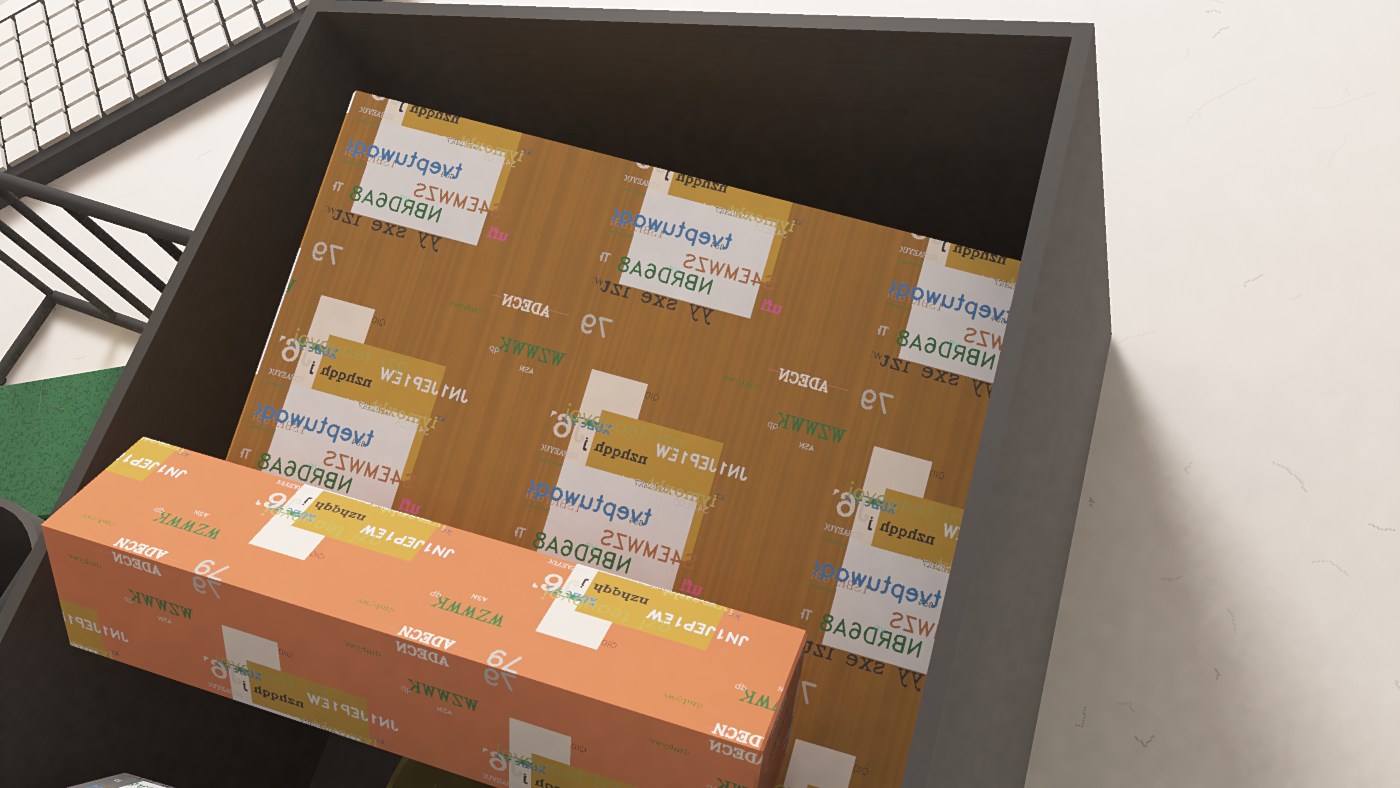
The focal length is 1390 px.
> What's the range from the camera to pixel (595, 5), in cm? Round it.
68 cm
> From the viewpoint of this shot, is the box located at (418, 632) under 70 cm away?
yes
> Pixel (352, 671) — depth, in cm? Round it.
33 cm
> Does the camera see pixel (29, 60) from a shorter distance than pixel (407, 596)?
no
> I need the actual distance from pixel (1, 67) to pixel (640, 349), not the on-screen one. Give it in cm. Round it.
55 cm
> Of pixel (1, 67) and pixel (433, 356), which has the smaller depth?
pixel (433, 356)
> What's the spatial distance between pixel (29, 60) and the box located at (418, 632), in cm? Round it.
58 cm
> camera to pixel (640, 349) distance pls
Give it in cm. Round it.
38 cm
